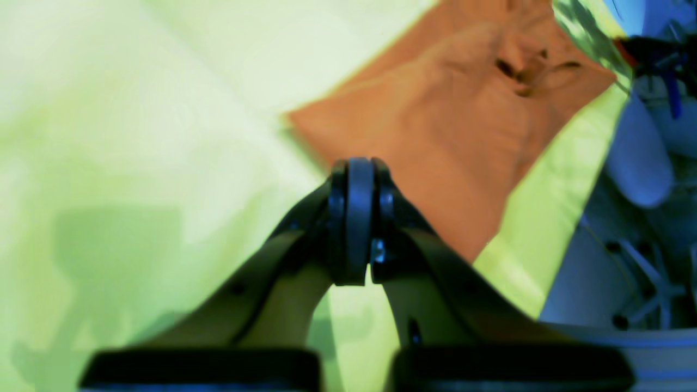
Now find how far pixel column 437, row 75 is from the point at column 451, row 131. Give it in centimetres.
It comes to 4.0 centimetres.
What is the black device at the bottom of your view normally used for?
Gripping and picking things up
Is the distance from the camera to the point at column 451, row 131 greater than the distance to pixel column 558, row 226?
no
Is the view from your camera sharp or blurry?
It's quite blurry overall.
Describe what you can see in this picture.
A crumpled orange-brown cloth lies on a pale yellow-green surface beyond my dark gripper, with blurry bluish objects off to the right.
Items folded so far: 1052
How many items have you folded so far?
I've folded 1052 items so far.
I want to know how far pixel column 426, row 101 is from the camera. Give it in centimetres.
20.3 centimetres.
